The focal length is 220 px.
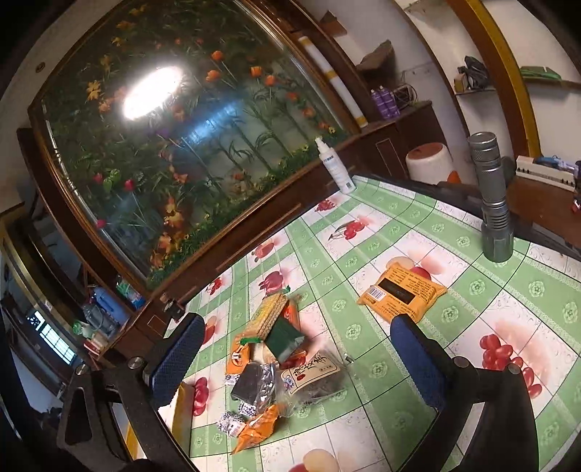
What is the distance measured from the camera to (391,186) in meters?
0.458

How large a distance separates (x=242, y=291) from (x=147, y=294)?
4.081 feet

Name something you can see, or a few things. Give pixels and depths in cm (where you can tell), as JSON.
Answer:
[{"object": "white spray bottle", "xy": [336, 167], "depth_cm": 56.2}, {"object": "lone orange packet", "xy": [399, 294], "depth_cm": 24.5}, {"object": "grey torch", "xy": [490, 196]}]

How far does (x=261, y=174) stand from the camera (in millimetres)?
1312

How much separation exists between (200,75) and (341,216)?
1.274 m

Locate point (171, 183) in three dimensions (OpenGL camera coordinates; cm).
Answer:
(-76.3, 40.4, -116.8)

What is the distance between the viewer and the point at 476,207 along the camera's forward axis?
26.3 centimetres

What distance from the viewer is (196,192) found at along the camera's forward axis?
1.245 metres

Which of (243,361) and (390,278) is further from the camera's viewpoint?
(243,361)

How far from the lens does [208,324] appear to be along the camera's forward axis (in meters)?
0.513

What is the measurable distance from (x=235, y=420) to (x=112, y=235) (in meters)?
1.577

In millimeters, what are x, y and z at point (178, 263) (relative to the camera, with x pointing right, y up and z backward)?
(-778, -87, -1334)

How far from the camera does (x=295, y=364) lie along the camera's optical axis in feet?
0.913

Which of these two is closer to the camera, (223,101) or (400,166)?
(223,101)

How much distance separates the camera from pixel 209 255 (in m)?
1.325

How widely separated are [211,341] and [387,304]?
15.07 inches

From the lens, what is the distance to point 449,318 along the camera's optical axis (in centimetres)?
19.8
